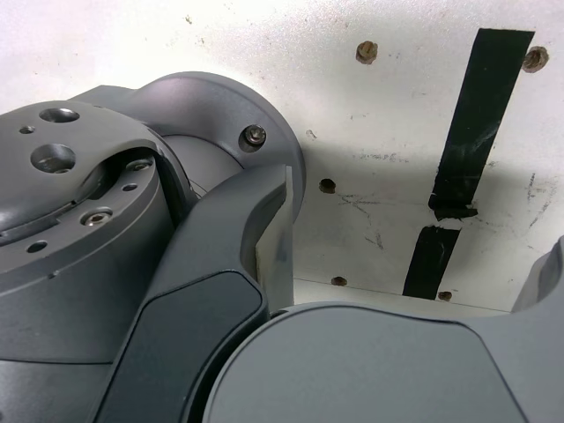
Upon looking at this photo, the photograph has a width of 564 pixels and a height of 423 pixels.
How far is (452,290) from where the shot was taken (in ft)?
0.64

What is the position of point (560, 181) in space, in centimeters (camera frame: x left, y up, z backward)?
(-12.3, 1.3, -14.9)

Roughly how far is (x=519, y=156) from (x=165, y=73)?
0.16m

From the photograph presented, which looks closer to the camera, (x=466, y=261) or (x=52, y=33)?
(x=52, y=33)

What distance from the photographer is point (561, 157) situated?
14.3 cm

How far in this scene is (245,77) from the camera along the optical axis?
151mm

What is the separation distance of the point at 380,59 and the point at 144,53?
0.10 metres

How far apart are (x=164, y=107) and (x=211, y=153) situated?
29mm

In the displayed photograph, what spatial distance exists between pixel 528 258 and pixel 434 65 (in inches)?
4.42

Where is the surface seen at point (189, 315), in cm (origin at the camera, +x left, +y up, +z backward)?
(1.7, -2.0, -6.7)

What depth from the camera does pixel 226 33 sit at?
0.14 m

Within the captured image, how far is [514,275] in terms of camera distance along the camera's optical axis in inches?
7.14

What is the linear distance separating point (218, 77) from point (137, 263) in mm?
95

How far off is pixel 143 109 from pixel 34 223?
92mm

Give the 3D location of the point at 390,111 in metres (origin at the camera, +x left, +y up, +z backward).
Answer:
(-0.048, 0.043, -0.146)

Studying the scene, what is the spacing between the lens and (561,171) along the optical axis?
0.480 ft

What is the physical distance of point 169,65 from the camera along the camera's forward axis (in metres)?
0.15

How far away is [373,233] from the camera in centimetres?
18.4

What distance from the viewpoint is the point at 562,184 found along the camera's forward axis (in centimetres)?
14.9

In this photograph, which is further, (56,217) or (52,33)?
(52,33)

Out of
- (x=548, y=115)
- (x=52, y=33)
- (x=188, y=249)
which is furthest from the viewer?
(x=52, y=33)

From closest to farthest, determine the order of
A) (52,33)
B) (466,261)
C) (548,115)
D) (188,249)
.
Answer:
(188,249), (548,115), (52,33), (466,261)

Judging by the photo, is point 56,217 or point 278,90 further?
point 278,90
